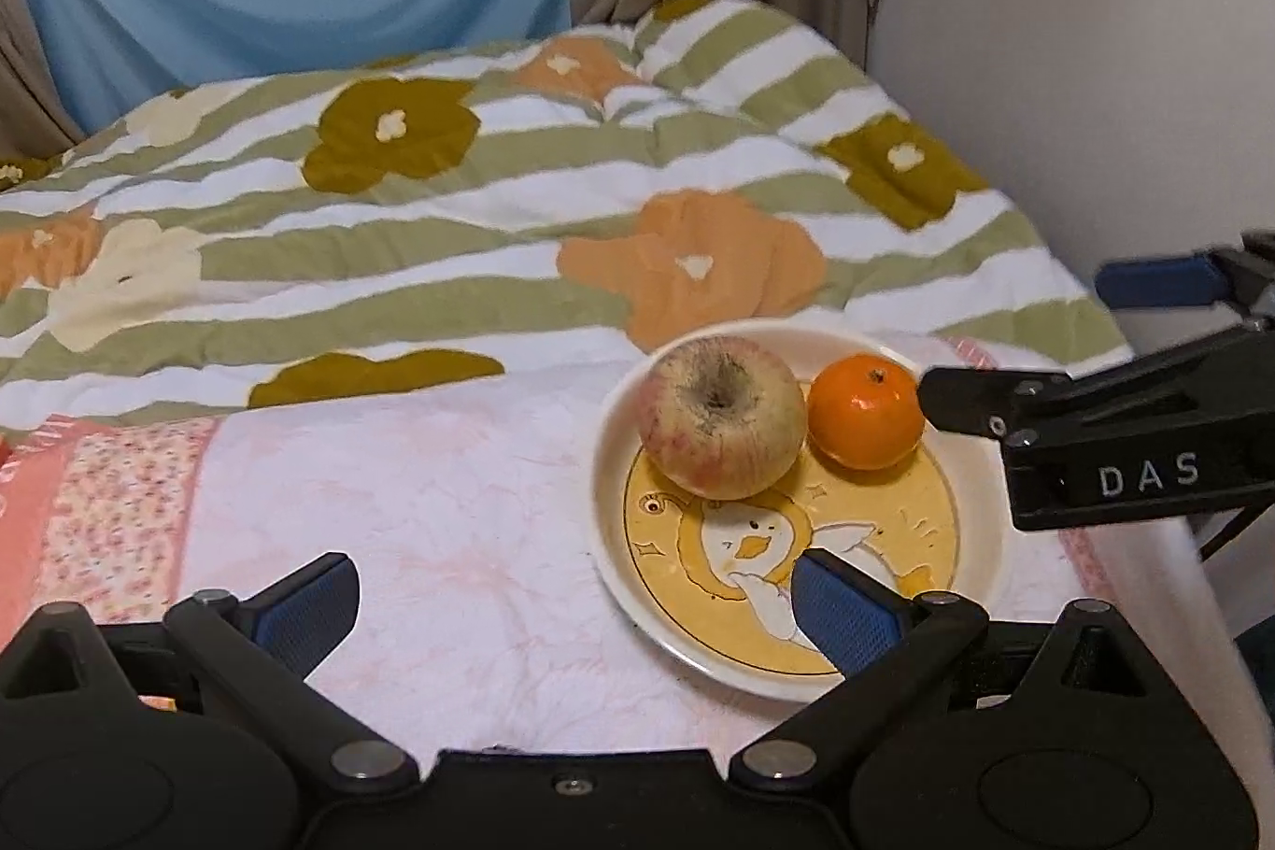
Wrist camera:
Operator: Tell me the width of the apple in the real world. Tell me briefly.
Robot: Around 7.0 cm across.
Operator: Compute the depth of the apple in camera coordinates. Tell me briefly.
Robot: 28.0 cm or so.
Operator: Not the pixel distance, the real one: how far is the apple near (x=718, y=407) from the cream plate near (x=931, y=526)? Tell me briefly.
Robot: I get 12.5 cm.
